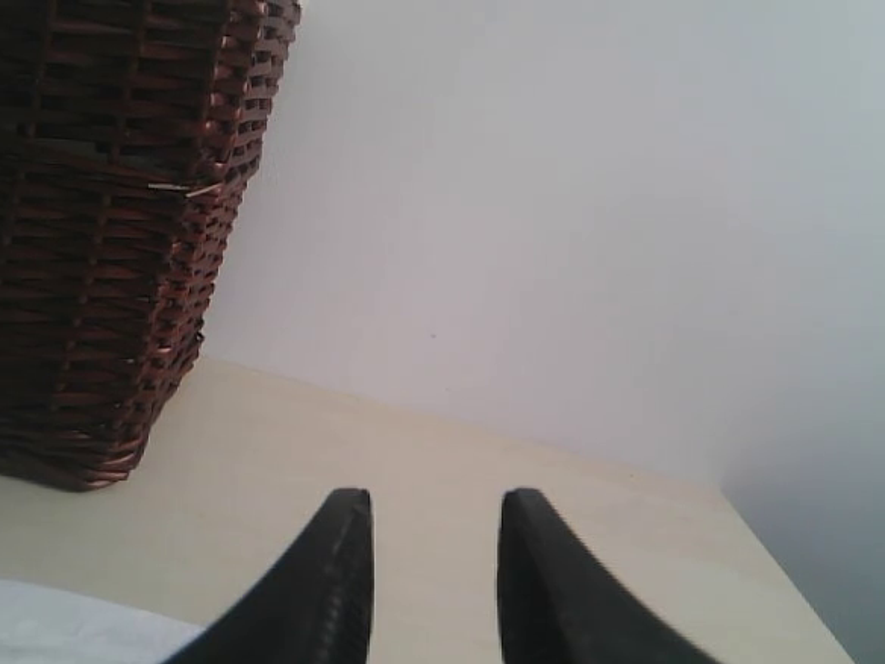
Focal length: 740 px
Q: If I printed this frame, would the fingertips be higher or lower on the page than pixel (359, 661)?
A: The fingertips are higher in the frame.
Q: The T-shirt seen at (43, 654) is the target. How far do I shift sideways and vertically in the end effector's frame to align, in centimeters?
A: Move the gripper 17.3 cm left and 18.0 cm down.
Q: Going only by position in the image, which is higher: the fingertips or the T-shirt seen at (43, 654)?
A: The fingertips are higher in the image.
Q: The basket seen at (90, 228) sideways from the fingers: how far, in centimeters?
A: About 18.3 cm left.
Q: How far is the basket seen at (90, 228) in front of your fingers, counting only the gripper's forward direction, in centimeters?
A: Around 30.4 cm forward.
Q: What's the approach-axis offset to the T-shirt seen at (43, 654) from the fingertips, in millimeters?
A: 167 mm.
